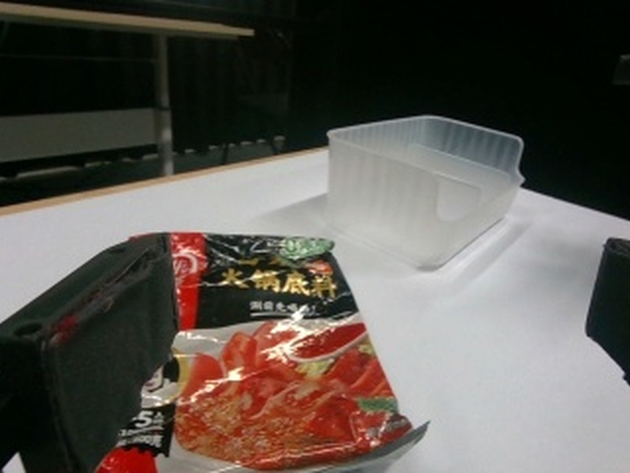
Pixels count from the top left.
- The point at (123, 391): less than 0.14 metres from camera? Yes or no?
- yes
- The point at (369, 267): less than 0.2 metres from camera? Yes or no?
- no
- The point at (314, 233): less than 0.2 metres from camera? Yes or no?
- no
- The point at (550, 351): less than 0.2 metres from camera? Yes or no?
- no
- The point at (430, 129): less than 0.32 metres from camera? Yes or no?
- no
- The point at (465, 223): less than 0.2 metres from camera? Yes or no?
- no
